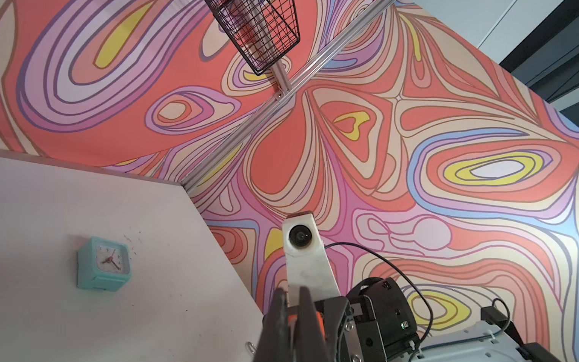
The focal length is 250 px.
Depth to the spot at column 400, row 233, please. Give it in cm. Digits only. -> 71.7
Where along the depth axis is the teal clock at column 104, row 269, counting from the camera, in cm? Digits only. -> 36.5
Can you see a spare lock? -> nope
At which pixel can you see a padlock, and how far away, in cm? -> no padlock visible
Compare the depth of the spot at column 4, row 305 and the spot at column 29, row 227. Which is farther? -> spot at column 29, row 227
